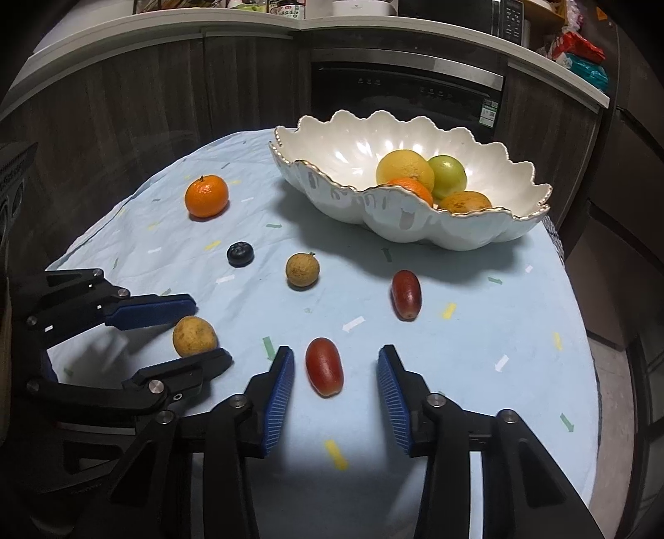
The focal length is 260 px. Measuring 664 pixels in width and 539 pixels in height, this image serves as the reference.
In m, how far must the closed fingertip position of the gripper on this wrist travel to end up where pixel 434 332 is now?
0.06

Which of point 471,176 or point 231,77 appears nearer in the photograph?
point 471,176

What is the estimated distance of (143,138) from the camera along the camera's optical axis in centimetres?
32.1

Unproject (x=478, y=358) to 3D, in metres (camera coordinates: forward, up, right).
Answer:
(0.131, -0.044, 0.085)

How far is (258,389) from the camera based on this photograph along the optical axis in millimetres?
85

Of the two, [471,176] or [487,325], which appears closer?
[487,325]

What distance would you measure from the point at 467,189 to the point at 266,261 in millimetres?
256

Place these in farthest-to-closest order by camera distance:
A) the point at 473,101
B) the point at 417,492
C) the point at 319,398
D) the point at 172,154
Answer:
the point at 473,101 > the point at 172,154 > the point at 319,398 > the point at 417,492

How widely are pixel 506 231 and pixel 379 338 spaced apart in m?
0.12

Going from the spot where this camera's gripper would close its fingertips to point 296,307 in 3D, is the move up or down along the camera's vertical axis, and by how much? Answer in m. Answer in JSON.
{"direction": "up", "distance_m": 0.023}

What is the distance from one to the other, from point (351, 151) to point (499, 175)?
0.19 meters

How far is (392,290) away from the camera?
6.26 inches

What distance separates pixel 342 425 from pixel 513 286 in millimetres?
167

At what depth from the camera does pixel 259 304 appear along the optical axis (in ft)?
0.52

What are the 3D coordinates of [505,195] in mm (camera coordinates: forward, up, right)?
(228, 101, 190)

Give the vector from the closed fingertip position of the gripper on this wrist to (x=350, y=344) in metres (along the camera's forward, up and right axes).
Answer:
(0.010, 0.003, 0.007)

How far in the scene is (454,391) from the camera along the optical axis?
0.386 ft

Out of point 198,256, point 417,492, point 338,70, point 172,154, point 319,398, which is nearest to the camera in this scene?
point 417,492

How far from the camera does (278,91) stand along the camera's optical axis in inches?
23.60

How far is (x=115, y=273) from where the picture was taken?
0.17m

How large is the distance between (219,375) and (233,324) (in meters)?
0.04

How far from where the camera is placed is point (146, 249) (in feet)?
0.63

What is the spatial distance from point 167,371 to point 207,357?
2.4cm

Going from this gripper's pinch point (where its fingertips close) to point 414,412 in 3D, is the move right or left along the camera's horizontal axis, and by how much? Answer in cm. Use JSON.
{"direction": "right", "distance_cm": 2.4}

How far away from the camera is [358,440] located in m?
0.10

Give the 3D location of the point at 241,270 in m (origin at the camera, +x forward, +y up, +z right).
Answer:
(0.179, 0.010, -0.069)

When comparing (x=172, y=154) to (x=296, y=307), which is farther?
(x=172, y=154)
